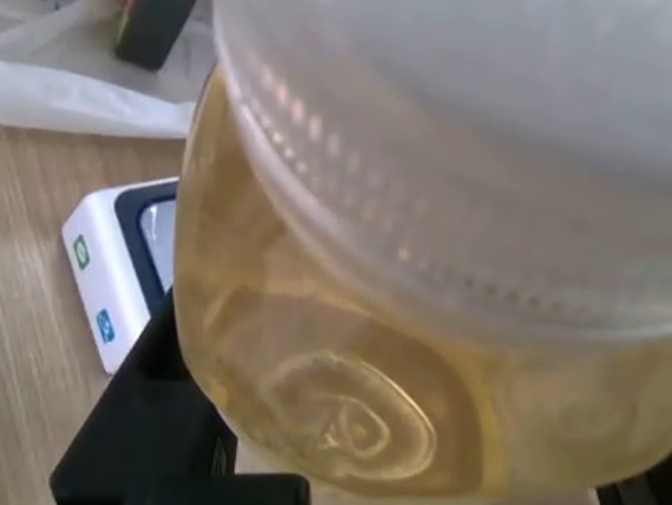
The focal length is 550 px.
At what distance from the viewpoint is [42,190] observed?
31.5 centimetres

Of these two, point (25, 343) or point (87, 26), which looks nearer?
point (25, 343)

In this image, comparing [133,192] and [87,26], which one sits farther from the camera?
[87,26]

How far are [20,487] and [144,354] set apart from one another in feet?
0.749

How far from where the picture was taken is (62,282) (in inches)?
11.93

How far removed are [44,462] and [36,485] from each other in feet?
0.035

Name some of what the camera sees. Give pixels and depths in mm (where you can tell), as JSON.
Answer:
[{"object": "scanner", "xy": [121, 282], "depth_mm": 268}, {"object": "bottle", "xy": [483, 309]}]

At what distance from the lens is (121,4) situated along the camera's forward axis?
1.309 feet

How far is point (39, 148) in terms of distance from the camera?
1.061 ft

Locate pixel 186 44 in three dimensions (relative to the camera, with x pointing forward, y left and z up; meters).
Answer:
(0.420, 0.115, 0.161)

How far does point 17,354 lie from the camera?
0.915 ft

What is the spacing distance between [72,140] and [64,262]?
8.2 cm

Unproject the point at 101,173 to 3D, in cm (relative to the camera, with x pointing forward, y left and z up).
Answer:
(33.7, 14.4, 4.9)

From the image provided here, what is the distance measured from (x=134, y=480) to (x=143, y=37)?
0.361 meters

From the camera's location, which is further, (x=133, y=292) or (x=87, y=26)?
(x=87, y=26)

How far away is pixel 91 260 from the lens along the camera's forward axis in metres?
0.277

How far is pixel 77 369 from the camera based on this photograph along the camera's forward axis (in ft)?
0.957

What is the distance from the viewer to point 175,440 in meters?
0.077
